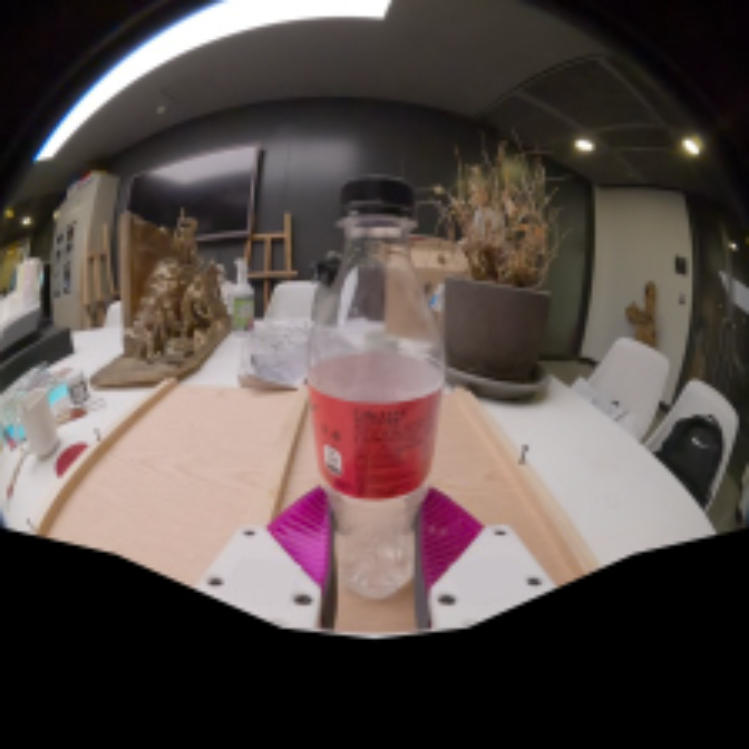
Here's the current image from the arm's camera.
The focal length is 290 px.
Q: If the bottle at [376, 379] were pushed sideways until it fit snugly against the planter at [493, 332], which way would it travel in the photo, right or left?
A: right
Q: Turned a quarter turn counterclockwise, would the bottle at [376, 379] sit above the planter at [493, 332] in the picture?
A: no
